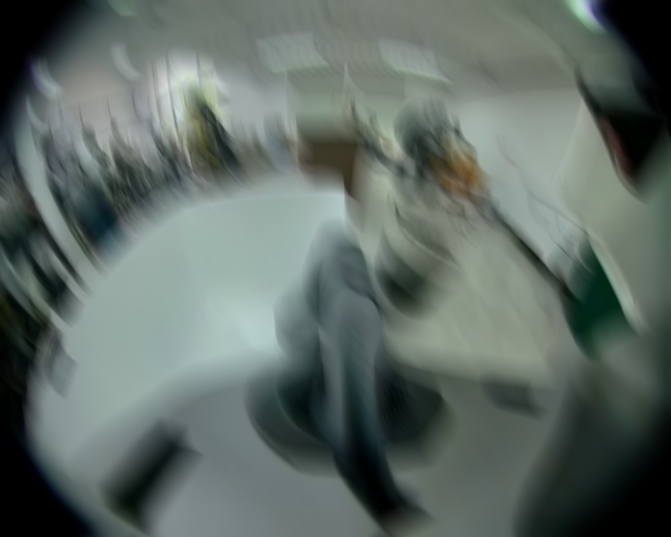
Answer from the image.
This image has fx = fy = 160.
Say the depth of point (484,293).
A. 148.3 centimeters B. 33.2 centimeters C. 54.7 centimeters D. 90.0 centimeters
D.
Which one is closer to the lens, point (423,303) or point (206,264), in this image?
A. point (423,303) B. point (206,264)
B.
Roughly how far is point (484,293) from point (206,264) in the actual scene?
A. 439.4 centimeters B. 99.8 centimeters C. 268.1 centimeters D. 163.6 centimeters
D.
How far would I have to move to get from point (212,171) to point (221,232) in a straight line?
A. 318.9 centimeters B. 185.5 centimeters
B.
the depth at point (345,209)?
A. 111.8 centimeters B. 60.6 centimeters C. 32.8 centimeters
C.
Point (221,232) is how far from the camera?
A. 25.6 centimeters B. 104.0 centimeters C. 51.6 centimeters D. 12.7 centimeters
C.
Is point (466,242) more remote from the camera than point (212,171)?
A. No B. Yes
A.
